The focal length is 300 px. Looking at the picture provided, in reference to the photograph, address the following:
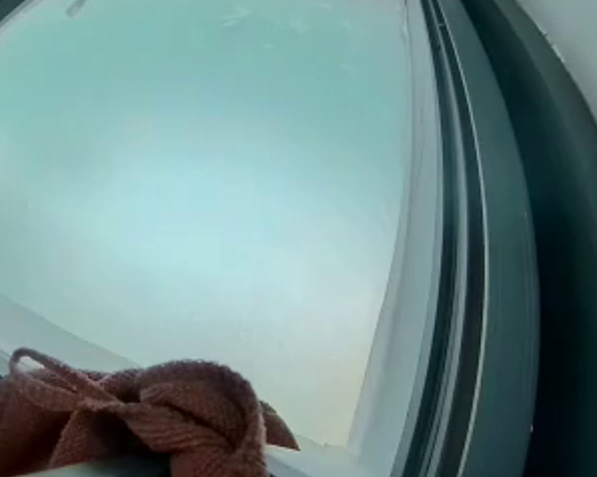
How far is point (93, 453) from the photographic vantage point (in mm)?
63

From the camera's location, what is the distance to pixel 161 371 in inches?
3.09

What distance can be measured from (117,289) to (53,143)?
0.610 ft

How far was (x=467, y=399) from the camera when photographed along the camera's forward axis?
0.358 ft

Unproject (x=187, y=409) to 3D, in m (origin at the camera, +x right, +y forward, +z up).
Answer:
(-0.030, 0.073, -0.049)

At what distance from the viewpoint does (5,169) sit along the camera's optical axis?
0.705 feet

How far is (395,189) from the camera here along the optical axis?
25.8cm

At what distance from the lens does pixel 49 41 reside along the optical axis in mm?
347

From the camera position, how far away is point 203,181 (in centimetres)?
23.4

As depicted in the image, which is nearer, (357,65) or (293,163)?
(293,163)

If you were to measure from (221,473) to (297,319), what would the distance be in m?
0.129

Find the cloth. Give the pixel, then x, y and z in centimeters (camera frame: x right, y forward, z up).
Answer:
(161, 425), at (-3.7, 6.9, -5.3)

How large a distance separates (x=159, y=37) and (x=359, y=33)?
261mm

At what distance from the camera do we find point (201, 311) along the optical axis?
18.2cm

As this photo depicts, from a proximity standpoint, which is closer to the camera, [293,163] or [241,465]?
[241,465]

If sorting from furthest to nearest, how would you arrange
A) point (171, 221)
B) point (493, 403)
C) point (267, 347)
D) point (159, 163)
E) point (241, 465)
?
point (159, 163)
point (171, 221)
point (267, 347)
point (493, 403)
point (241, 465)

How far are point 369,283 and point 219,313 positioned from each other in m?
0.105

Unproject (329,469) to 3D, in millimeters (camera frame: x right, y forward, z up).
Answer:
(12, 74, -66)
